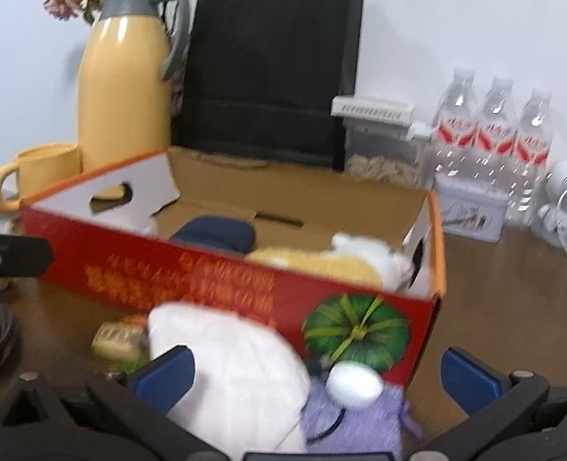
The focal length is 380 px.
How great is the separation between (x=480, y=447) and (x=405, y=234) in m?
0.362

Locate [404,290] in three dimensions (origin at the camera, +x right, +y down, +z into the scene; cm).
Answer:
(8.9, 4.4, 26.9)

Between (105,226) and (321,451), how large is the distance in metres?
0.189

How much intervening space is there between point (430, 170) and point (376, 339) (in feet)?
1.299

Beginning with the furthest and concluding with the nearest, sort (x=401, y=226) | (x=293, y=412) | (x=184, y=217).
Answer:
(x=184, y=217) → (x=401, y=226) → (x=293, y=412)

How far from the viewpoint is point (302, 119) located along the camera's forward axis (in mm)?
510

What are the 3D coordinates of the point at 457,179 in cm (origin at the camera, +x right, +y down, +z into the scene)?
(24.2, -7.5, 49.1)

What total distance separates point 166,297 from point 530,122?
0.544m

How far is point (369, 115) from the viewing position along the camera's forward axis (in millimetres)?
437

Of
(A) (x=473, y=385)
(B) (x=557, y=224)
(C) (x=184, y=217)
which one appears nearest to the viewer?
(A) (x=473, y=385)

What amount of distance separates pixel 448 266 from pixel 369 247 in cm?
15.6

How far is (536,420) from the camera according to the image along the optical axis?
0.068 m

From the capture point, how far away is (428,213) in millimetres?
328

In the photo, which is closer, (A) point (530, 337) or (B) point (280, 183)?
(A) point (530, 337)

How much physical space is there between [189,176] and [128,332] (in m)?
0.274

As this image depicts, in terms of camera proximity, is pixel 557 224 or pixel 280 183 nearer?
pixel 280 183

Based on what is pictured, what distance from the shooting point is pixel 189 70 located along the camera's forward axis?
55.3 centimetres

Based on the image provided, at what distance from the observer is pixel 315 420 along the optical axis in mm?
180

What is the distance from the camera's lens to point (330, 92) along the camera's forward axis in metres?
0.482

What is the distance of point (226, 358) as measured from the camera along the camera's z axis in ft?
0.608

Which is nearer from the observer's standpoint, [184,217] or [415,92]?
[184,217]

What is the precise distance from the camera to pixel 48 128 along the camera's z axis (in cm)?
84.2

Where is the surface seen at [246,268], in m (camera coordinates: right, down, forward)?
(-0.020, 0.021, 0.206)
